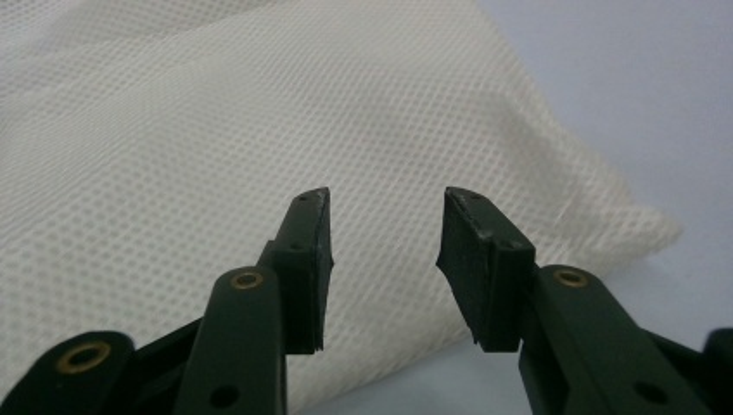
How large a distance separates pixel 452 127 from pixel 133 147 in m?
0.153

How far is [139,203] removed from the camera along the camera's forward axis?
16.8 cm

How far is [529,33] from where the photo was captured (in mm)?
211

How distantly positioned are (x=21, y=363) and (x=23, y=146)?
125mm

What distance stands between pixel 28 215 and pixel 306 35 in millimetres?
162

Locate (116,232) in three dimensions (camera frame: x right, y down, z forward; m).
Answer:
(-0.108, 0.011, 0.162)

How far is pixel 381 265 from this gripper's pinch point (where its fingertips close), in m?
0.043

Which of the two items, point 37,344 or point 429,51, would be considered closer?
point 37,344

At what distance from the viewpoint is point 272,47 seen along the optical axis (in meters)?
0.214

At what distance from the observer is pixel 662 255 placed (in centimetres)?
15.1

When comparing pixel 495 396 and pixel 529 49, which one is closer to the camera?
pixel 495 396

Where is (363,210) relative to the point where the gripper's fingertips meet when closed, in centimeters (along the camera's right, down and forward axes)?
(-1.0, -0.5, 5.2)

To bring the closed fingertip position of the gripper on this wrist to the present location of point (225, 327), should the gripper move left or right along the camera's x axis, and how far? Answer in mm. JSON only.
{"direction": "left", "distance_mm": 31}

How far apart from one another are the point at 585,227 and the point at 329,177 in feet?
0.366

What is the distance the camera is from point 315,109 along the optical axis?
0.620 ft

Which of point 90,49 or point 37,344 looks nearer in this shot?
point 37,344

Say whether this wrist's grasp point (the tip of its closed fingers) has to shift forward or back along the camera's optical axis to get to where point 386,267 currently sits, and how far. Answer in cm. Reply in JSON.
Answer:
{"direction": "forward", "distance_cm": 3.9}

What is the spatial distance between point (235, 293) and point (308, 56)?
169mm

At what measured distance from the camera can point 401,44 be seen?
0.677ft

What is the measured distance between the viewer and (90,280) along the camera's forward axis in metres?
0.155

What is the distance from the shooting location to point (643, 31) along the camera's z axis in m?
0.207

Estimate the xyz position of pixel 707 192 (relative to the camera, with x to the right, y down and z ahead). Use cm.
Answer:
(14.8, -0.6, 16.1)

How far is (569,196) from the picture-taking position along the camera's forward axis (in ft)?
0.530

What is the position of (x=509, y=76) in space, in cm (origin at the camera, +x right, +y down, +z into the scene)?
(7.3, -6.7, 19.2)

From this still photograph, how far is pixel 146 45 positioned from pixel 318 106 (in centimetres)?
12.1
